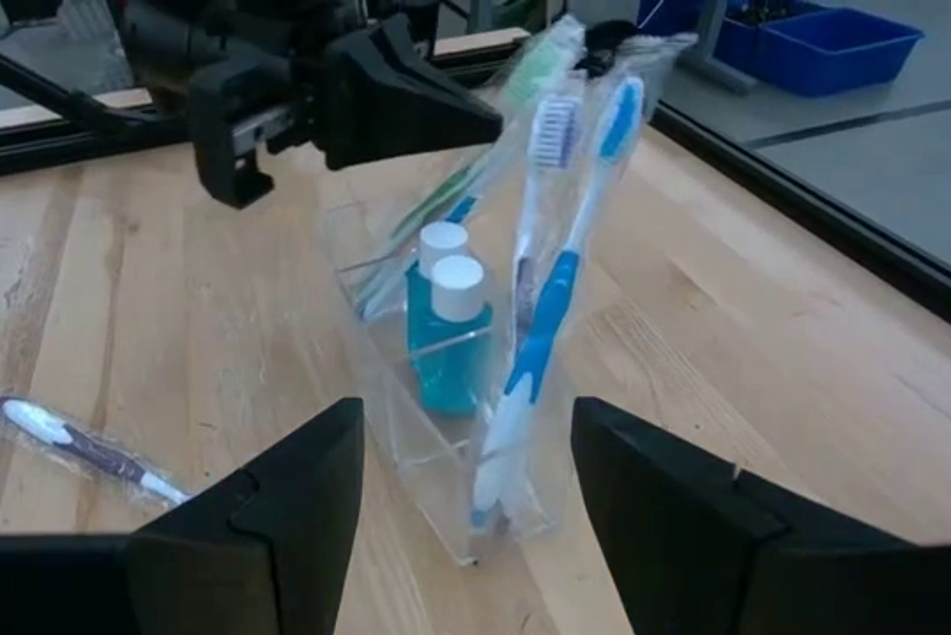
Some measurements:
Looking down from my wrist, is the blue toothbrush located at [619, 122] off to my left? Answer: No.
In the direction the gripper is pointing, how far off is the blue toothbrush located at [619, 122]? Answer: 0.119 m or so.
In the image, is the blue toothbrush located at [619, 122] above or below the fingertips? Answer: In the image, the blue toothbrush located at [619, 122] is above the fingertips.
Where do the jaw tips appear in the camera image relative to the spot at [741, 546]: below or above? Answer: In the camera image, the jaw tips are above the spot at [741, 546].
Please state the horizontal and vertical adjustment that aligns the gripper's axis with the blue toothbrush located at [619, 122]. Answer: It's 0.063 m to the right and 0.050 m up.
